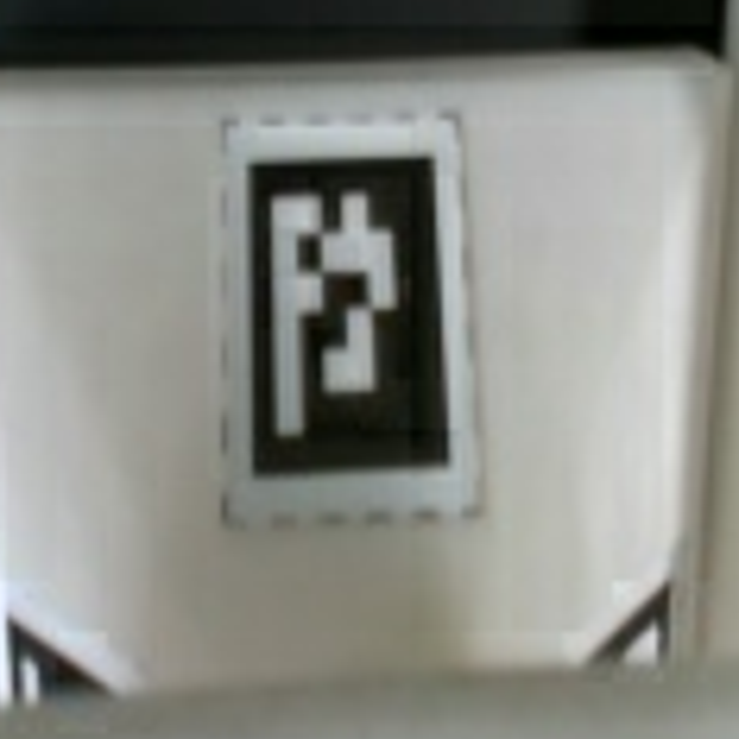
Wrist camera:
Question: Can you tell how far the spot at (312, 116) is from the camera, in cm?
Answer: About 10.5 cm

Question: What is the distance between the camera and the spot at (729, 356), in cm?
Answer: About 11.4 cm

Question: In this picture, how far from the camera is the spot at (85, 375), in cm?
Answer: About 10.6 cm

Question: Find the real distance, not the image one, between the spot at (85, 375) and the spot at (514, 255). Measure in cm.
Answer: About 4.7 cm

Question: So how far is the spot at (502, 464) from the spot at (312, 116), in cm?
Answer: About 3.1 cm

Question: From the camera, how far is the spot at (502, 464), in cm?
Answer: About 11.3 cm

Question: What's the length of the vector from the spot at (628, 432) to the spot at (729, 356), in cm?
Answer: About 1.2 cm

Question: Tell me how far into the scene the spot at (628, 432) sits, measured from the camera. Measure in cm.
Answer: About 11.5 cm

